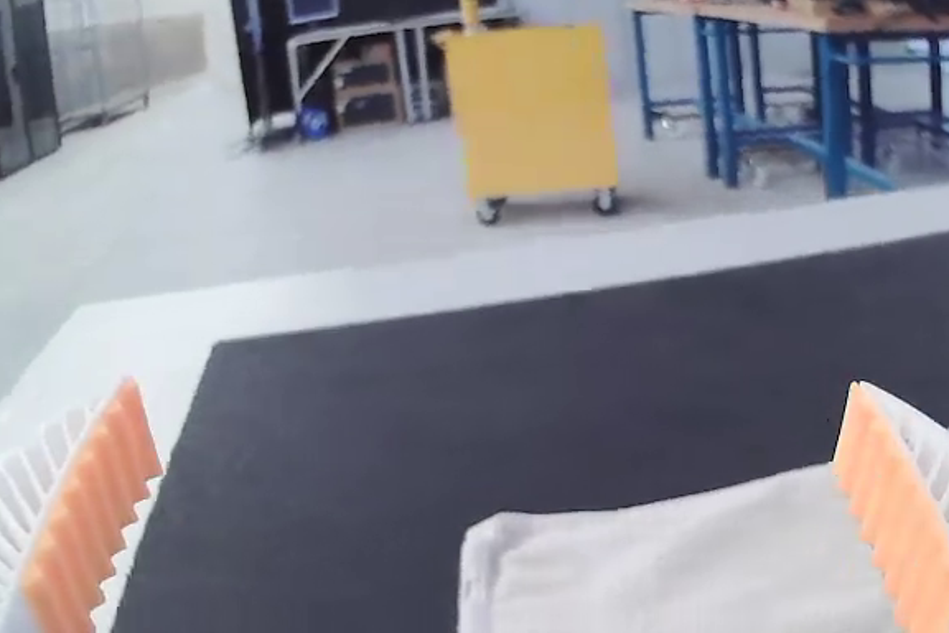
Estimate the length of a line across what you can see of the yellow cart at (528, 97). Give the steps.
Physical span ≈ 70.2 cm
Opposite edges: (520, 28), (539, 194)
Apparent span = √((539 − 520)² + (194 − 28)²) = 167 px
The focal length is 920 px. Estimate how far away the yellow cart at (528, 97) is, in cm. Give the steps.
Distance from the camera = focal length × physical span / apparent span = 920 × 70.2 / 167 = 386.7 cm
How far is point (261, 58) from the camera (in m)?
6.06
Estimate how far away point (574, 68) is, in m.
3.63
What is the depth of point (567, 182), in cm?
380.7
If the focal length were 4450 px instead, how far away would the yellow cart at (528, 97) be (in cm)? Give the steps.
Distance from the camera = focal length × physical span / apparent span = 4450 × 70.2 / 167 = 1870.6 cm
